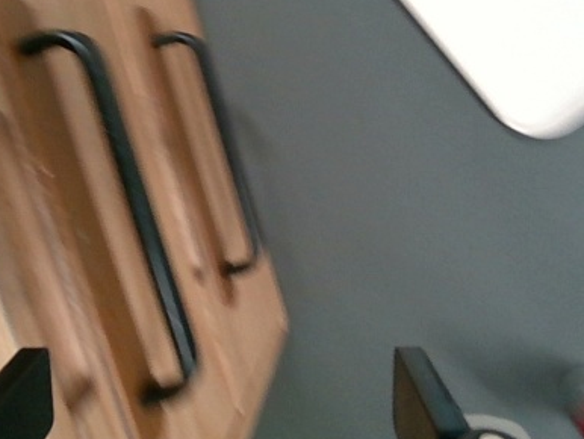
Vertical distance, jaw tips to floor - 14.2 in
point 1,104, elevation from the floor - 12.1 in
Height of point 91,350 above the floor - 11.9 in
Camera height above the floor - 19.6 in
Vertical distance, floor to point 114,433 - 12.1 in
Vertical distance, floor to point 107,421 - 12.1 in
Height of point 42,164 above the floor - 11.6 in
